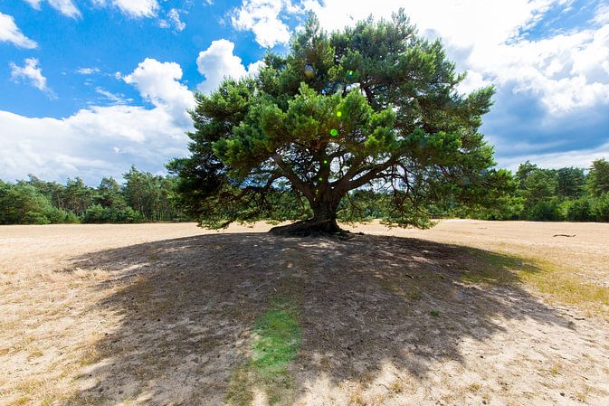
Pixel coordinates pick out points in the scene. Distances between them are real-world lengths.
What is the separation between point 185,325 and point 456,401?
4402 mm

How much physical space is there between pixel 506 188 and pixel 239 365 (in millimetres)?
10545

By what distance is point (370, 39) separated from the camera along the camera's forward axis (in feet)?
40.4

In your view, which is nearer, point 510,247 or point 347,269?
point 347,269

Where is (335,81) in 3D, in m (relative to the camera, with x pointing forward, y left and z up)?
(11.23, -1.30, 5.03)

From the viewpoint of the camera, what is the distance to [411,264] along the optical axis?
31.0 ft

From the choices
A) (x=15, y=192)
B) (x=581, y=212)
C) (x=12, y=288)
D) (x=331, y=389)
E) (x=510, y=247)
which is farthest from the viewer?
(x=15, y=192)

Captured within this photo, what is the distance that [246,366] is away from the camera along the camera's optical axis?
365 cm

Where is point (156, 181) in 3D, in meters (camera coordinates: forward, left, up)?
(76.10, 41.65, 5.96)

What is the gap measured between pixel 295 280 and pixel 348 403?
4018 mm

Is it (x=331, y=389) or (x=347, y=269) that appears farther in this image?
(x=347, y=269)

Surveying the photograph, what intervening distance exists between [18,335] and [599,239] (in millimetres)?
29561

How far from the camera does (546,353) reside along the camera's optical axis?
13.8ft

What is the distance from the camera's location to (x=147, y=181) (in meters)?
70.0

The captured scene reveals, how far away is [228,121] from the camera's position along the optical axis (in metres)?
11.9

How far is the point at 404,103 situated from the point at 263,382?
11165 mm

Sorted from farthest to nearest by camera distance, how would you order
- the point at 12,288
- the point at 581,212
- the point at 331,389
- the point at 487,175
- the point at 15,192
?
the point at 15,192 > the point at 581,212 > the point at 487,175 > the point at 12,288 > the point at 331,389

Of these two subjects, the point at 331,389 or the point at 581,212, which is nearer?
the point at 331,389

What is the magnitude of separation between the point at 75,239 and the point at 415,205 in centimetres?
2061

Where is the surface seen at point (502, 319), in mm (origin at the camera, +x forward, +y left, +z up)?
(5467, -4276, -2519)

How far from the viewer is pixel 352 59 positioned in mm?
10706

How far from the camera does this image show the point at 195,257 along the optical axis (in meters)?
9.25

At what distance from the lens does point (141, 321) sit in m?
4.99
